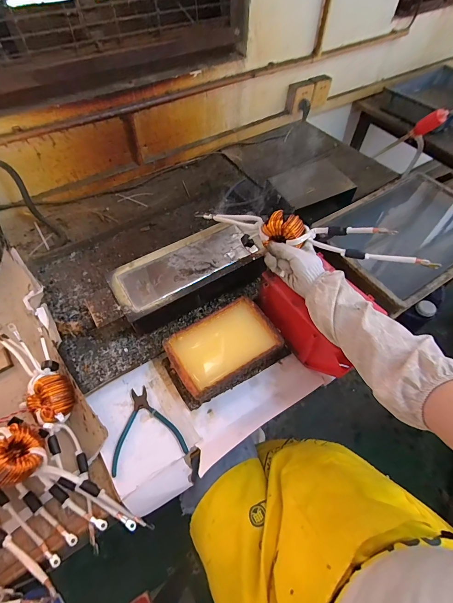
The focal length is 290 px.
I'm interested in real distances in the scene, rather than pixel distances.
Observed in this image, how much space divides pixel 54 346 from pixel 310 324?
486 millimetres

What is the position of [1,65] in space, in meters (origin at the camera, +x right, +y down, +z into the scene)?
(-0.493, -0.516, 0.636)

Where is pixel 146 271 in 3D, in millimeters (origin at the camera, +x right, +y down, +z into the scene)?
(-172, -65, 623)

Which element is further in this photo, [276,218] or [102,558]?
[102,558]

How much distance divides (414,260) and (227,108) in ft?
2.78

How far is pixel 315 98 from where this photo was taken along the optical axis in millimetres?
1137

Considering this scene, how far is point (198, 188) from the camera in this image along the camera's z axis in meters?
0.94

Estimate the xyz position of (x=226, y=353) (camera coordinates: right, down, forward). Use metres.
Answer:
(-0.001, 0.098, 0.549)

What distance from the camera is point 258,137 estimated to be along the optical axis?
112.0 cm

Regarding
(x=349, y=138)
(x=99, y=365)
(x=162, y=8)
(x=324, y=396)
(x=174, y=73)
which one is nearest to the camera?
(x=99, y=365)

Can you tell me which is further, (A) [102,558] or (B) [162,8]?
(A) [102,558]

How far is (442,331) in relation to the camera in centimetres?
140.9

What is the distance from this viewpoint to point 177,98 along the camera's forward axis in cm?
86.7

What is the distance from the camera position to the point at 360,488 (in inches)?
17.33

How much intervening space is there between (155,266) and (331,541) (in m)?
0.55

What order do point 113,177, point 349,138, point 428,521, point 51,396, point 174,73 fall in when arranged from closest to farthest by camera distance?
point 428,521
point 51,396
point 174,73
point 113,177
point 349,138

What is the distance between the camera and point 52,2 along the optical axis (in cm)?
61.3

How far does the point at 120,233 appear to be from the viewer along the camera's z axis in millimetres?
789

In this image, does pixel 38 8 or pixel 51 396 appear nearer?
pixel 51 396

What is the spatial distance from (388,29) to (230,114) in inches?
30.72

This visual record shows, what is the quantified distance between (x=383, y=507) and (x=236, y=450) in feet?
0.82

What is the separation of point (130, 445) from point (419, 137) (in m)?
1.42

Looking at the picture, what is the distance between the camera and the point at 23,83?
671mm
